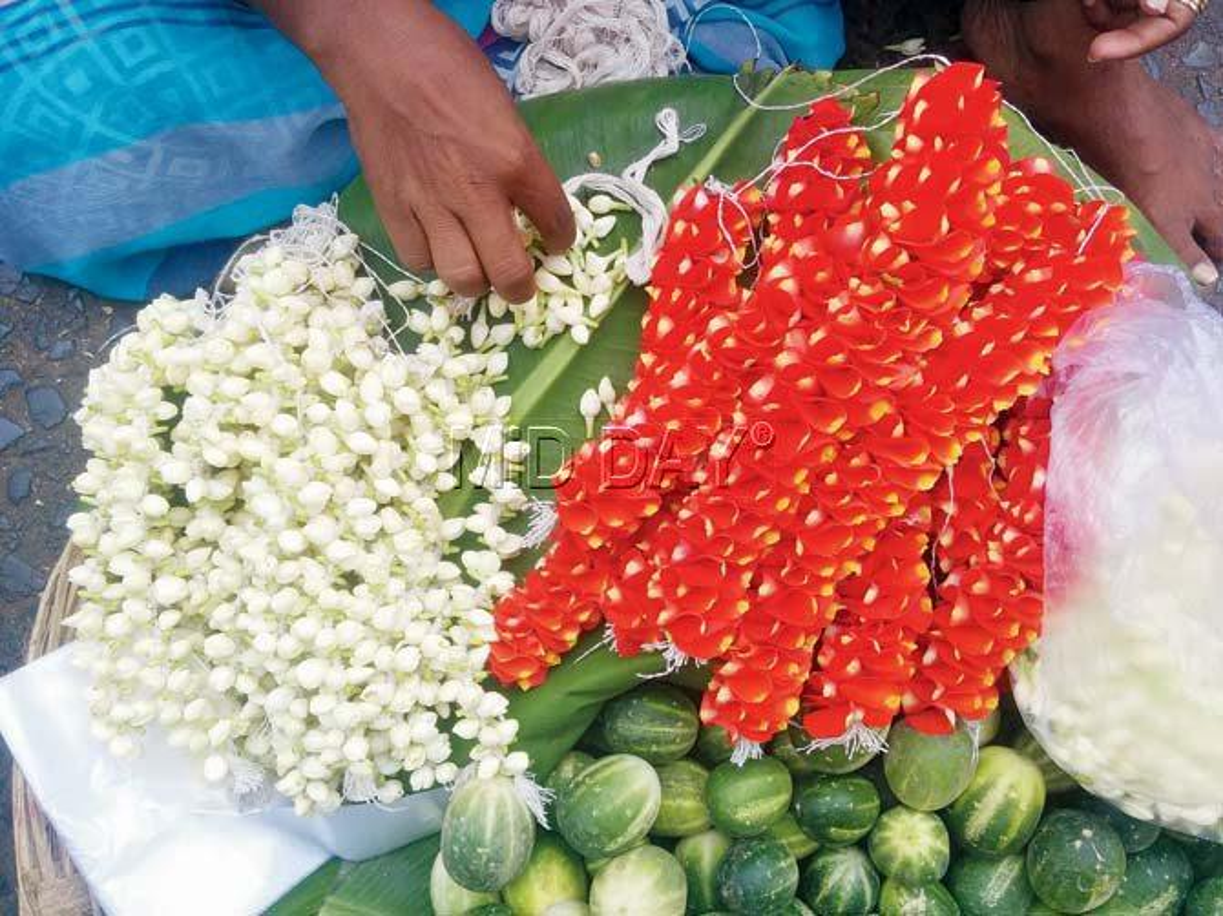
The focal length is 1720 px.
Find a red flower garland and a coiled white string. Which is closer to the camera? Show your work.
Red flower garland: at (835, 431), depth: about 94.1 cm
Coiled white string: at (641, 190), depth: about 106.3 cm
Compare the depths: 94.1 < 106.3
Answer: red flower garland
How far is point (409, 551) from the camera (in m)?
1.02
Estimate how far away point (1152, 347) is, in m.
0.99
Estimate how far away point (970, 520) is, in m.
1.00
